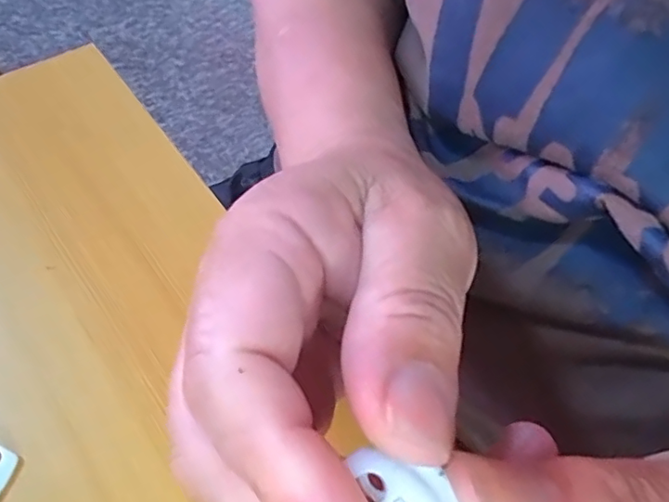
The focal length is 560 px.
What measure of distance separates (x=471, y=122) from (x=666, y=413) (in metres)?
0.109

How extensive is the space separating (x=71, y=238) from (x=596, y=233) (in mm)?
192

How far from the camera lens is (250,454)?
0.288 feet

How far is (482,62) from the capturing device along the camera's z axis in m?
0.181

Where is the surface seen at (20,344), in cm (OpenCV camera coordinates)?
(-11.4, 3.4, 18.9)

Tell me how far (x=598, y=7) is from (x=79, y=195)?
0.196 m

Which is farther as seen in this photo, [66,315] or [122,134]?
[122,134]

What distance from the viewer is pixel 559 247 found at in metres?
0.191

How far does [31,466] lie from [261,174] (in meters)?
0.246

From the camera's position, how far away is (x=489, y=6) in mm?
173

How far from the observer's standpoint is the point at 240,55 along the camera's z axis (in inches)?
42.89

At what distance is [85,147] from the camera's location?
0.244 meters

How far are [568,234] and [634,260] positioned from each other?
0.019 meters

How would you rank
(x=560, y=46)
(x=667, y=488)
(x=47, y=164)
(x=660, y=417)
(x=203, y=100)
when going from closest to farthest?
(x=667, y=488), (x=560, y=46), (x=660, y=417), (x=47, y=164), (x=203, y=100)

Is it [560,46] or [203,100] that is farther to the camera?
[203,100]

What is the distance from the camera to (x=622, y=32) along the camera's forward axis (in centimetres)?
15.7

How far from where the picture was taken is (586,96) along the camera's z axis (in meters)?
0.164

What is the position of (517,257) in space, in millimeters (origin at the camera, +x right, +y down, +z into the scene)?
(59, 3, 195)

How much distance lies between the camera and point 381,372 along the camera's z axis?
0.100 metres

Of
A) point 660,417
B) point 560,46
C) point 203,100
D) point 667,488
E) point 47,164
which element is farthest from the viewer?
point 203,100

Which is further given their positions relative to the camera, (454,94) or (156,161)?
(156,161)

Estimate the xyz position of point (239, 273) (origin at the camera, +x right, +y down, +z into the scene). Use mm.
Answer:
(-18, 4, 105)

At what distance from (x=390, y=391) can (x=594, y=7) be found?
0.120m
